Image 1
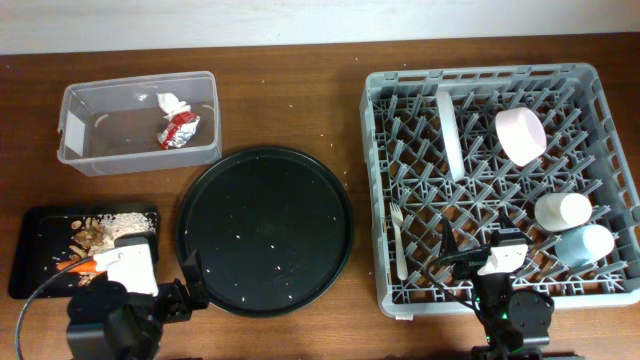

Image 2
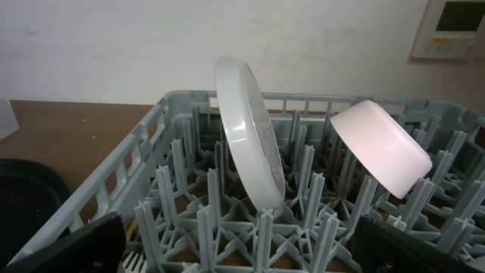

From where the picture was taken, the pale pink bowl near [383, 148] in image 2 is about 24.3 cm away.
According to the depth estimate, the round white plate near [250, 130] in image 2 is 20.6 cm from the camera.
